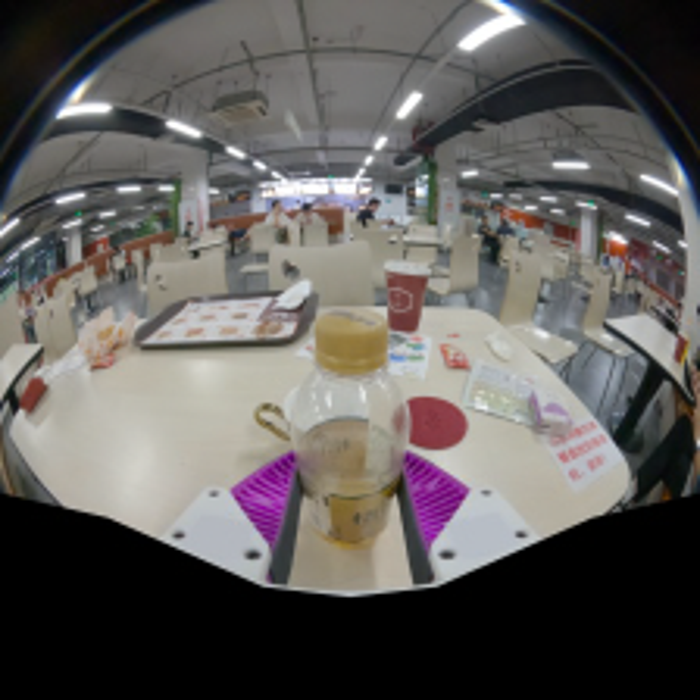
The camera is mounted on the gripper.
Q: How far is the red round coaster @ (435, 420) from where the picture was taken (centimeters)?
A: 30.8 cm
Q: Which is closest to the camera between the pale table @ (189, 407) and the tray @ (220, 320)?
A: the pale table
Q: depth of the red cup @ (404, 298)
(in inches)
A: 19.2 in
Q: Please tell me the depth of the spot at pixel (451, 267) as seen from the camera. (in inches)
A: 67.5 in
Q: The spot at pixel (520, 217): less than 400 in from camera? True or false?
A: true
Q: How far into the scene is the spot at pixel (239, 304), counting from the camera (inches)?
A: 25.6 in
